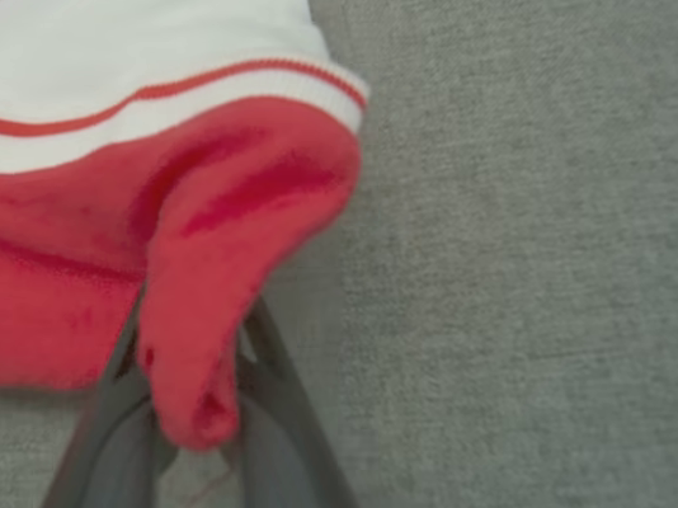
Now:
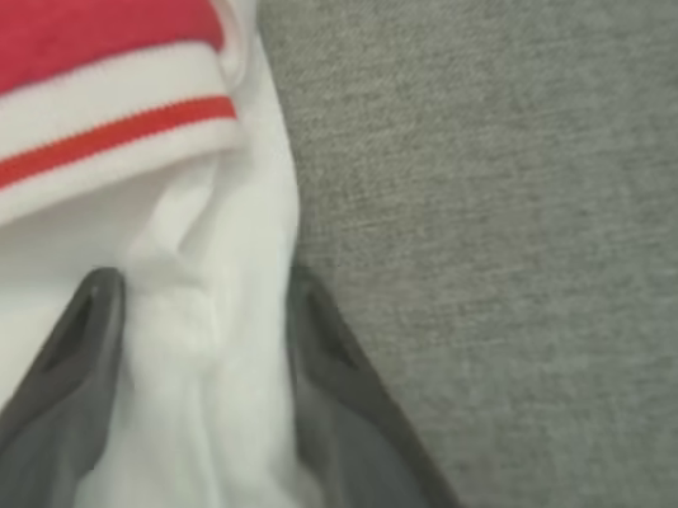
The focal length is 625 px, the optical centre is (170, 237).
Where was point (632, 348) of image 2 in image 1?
[536, 44]
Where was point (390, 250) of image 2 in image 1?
[381, 11]
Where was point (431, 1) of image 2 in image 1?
out of view
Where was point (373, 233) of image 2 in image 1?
[371, 3]
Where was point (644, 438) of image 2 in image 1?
[543, 87]
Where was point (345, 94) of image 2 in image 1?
out of view
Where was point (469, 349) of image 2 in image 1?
[430, 53]
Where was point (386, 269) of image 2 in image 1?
[378, 20]
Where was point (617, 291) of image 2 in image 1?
[527, 16]
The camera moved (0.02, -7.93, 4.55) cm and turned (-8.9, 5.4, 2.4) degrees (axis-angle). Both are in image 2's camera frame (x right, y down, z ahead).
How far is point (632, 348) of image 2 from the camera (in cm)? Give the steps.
Match in image 1: (536, 44)
Lens distortion: too large to triangulate
Depth by eye ≈ 8.3 cm
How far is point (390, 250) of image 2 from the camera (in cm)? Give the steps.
Match in image 1: (381, 11)
Lens distortion: small
Corrected for the turn = (381, 11) rotated by (8.9, -5.4, -2.4) degrees = (318, -106)
Shift in y = -106 - 250 = -356 px
Pixels from centre = -106 - 237 = -343 px
Depth = (focal length * move down - pixels from centre * move ahead) / shift = (625 * (-7.93) - (-343) * 4.55) / (-356) = (-4956.25 - (-1560.65)) / (-356) = -3395.6 / (-356) = 9.5 cm
